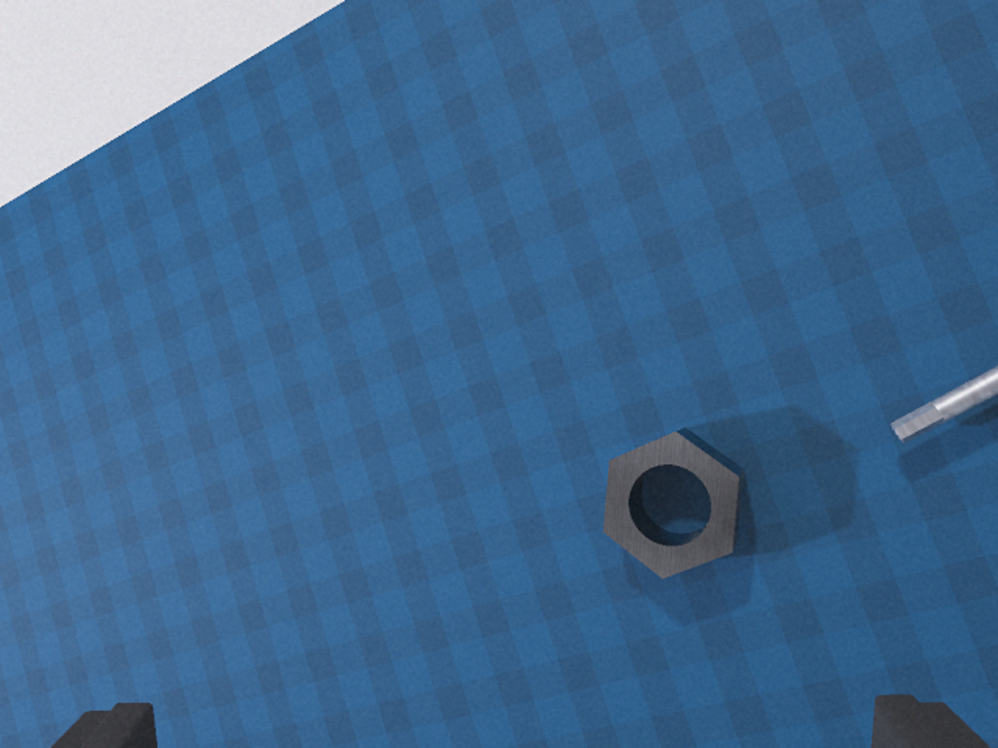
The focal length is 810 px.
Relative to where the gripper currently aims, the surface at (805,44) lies 7.5 cm right and 11.3 cm up.
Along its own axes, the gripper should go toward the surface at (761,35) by 6.5 cm right and 11.6 cm up.
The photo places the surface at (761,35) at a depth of 21.0 cm.
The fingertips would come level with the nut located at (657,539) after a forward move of 9.5 cm.
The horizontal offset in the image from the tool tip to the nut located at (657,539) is 3.8 cm right.
